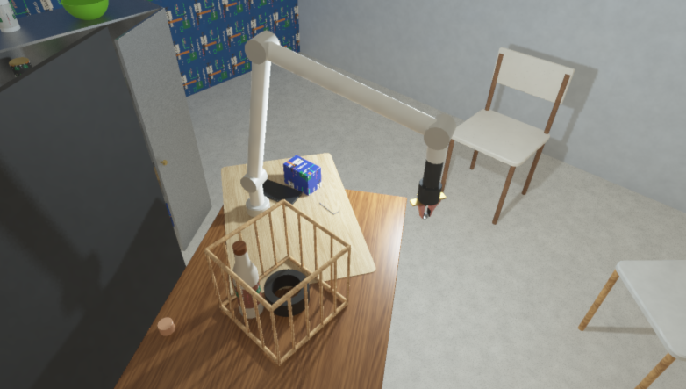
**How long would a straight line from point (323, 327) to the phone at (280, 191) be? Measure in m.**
Roughly 0.52 m in a straight line.

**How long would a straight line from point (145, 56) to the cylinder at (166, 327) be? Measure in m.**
Roughly 1.30 m in a straight line.

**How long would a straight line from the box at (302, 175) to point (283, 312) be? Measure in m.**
Roughly 0.48 m in a straight line.

